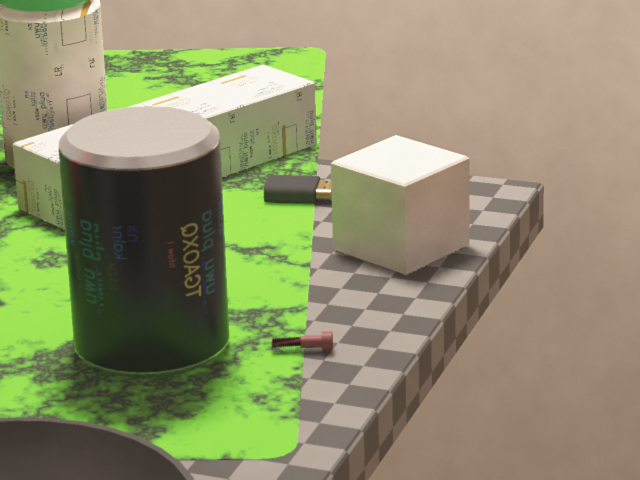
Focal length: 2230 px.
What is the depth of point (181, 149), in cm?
99.5
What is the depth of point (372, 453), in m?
0.997
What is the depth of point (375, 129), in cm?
167.1
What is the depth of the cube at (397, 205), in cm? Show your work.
Actual span ≈ 7.1 cm
Edge pixels: (332, 205), (469, 205)
Apparent span = 469 - 332 = 137 px
Depth = focal length × actual span / apparent span = 2230 × 7.1 / 137 = 115.6 cm
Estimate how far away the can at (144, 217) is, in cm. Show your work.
Actual span ≈ 12.7 cm
Edge pixels: (136, 107), (157, 377)
Apparent span = √((157 - 136)² + (377 - 107)²) = 271 px
Depth = focal length × actual span / apparent span = 2230 × 12.7 / 271 = 104.5 cm
